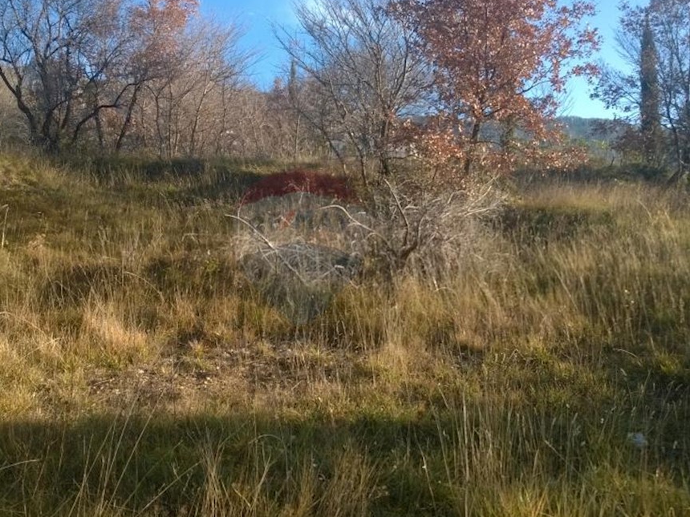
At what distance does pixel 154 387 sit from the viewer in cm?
472

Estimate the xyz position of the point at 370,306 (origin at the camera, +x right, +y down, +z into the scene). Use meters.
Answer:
(0.24, 0.47, 6.37)

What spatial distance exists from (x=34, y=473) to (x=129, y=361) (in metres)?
2.12

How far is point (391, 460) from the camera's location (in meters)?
3.48

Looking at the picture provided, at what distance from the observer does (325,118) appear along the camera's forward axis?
1112 cm

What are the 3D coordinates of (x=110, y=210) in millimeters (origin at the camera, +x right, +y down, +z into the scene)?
(-3910, -802, 10554)

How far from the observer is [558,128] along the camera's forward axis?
10396 mm

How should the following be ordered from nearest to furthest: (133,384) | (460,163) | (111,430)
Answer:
(111,430)
(133,384)
(460,163)

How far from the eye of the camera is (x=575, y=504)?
2.90 m

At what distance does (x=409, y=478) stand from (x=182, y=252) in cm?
556

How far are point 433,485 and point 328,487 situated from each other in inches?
21.3

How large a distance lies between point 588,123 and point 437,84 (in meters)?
7.09

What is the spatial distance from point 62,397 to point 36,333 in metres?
1.56

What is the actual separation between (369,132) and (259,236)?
3.31 metres

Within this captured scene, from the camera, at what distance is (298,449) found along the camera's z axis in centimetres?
357

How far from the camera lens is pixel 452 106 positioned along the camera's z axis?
9883 millimetres

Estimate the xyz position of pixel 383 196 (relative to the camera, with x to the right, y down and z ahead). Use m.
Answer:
(0.47, -0.76, 7.97)

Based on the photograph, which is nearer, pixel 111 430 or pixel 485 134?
pixel 111 430

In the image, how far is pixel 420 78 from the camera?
397 inches

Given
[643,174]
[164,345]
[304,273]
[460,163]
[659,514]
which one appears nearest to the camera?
[659,514]

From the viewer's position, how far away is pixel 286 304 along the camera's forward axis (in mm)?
6636

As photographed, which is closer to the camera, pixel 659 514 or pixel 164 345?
pixel 659 514

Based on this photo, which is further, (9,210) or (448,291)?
(9,210)
